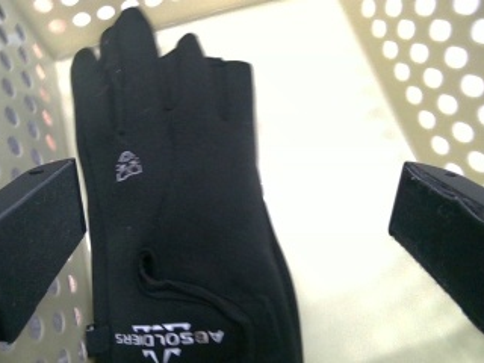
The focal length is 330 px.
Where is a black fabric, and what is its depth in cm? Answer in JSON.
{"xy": [195, 300], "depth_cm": 14.6}
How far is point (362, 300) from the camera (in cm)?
16.2
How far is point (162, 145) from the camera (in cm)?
16.6
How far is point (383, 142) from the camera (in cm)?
18.6
